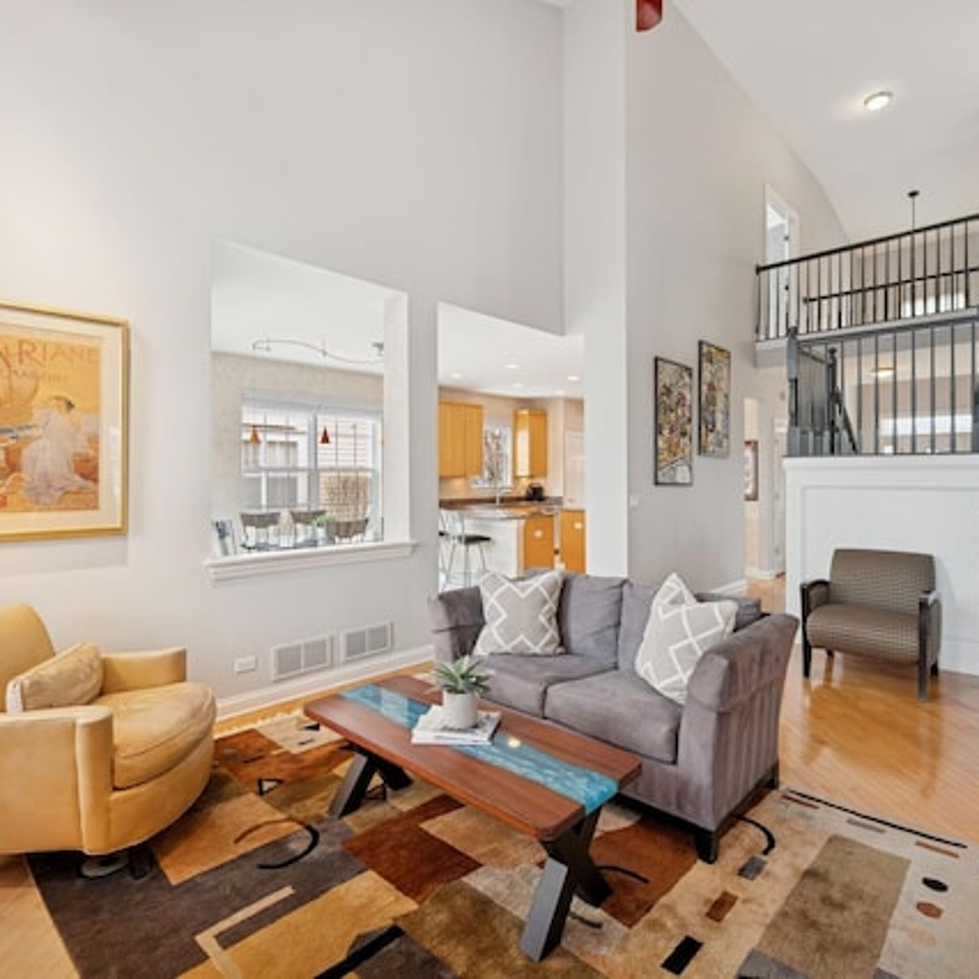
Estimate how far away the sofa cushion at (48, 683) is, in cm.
224.4
